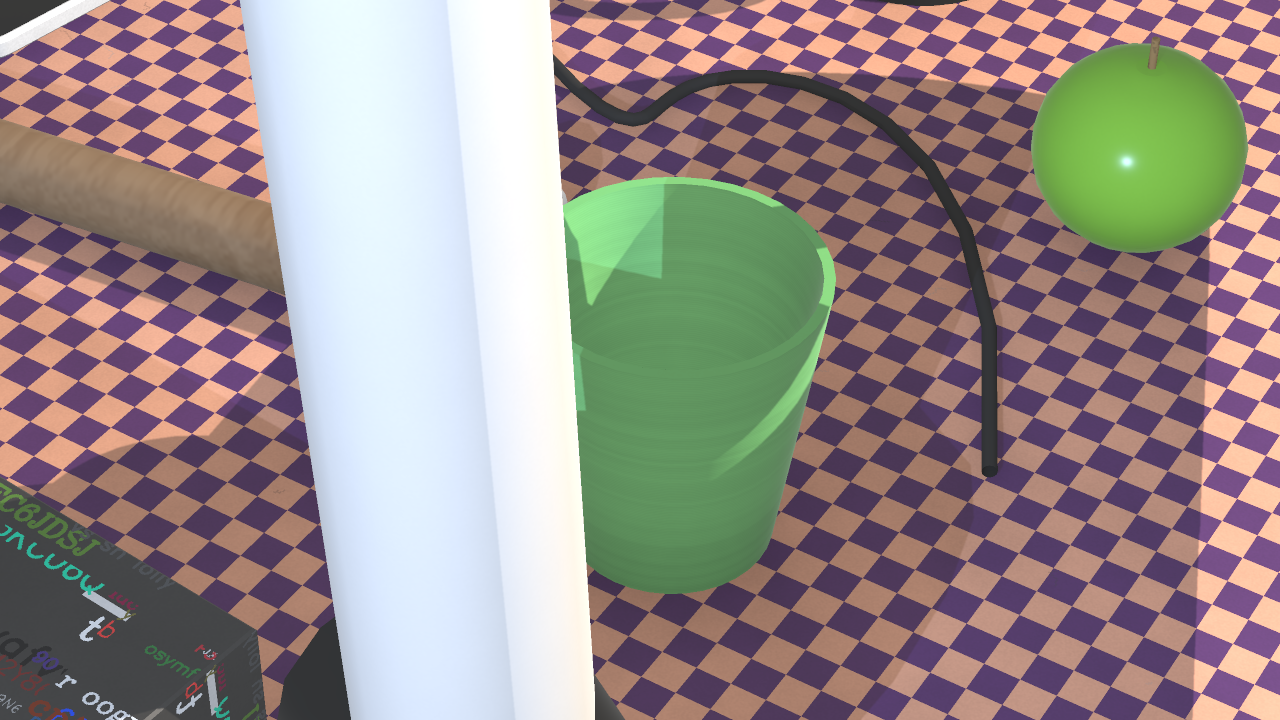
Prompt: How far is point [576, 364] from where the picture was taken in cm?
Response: 70.2cm

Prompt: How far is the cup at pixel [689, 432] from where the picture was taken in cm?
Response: 70.8cm

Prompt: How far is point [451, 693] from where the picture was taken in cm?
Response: 53.1cm

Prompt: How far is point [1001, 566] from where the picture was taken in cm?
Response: 76.9cm

